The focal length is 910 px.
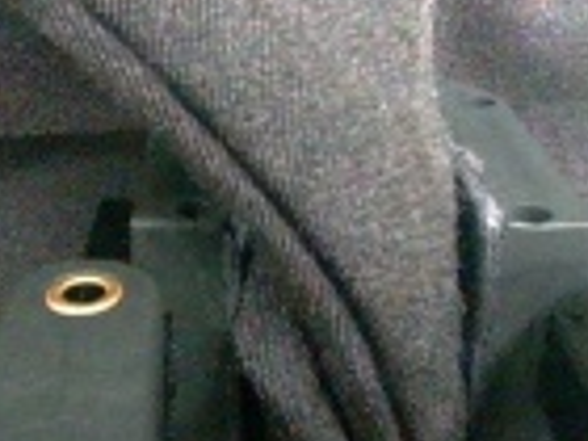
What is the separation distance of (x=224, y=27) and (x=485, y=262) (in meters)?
0.028

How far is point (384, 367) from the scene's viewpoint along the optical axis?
79 millimetres

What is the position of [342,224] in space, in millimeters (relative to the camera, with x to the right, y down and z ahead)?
(4, 0, 74)

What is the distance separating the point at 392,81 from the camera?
78 millimetres

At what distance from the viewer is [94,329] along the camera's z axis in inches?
2.69

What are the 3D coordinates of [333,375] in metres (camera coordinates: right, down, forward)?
(0.003, 0.013, 0.081)

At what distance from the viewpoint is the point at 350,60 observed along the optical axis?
0.248ft

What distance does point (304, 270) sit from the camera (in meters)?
0.076

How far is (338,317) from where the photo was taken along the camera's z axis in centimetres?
7.7

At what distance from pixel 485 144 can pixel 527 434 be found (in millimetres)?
26

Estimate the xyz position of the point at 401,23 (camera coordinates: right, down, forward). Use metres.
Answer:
(0.010, -0.018, 0.082)

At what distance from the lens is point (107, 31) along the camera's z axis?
0.070m

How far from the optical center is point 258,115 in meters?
0.071

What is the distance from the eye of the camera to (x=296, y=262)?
7.5 cm

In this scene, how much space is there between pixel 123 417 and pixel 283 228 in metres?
0.021
